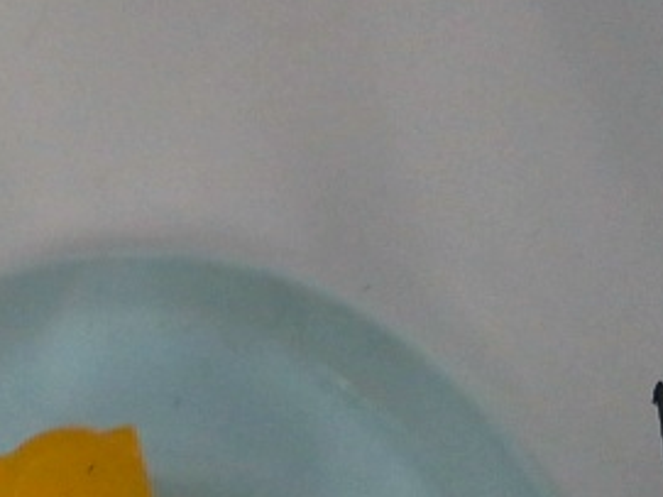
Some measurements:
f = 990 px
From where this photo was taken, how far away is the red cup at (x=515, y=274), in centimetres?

I don't see a red cup.

